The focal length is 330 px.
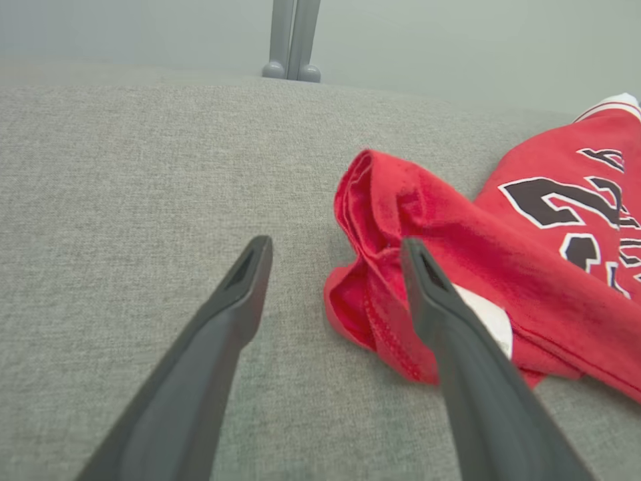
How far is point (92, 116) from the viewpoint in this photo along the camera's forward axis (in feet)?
0.65

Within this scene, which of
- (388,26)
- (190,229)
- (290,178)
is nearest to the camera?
(190,229)

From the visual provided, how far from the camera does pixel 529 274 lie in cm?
13.0

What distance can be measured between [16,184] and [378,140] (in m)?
0.21

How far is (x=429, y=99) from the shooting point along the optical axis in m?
0.32

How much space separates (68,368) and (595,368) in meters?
0.21

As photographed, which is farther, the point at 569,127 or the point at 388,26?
the point at 388,26

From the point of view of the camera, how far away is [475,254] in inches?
5.22

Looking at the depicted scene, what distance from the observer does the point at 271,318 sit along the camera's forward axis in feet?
0.46

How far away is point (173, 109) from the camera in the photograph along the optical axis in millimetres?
218

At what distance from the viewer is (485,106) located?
336 mm

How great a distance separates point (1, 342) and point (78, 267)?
0.119 feet

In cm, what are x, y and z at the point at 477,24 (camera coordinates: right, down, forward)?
(29.3, -40.2, 57.6)

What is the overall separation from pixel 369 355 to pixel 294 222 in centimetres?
7.6

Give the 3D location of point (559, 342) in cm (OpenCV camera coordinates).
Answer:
(9.9, 4.2, 13.2)

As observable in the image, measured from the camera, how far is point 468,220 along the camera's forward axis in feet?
0.42

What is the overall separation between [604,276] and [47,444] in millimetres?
237

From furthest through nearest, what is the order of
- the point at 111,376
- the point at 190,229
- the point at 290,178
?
the point at 290,178, the point at 190,229, the point at 111,376

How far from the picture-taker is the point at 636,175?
26.9 cm

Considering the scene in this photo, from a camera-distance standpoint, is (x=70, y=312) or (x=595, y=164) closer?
(x=70, y=312)

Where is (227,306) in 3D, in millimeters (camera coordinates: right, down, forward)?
(-22, 15, 77)

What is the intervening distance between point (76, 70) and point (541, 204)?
0.33 metres
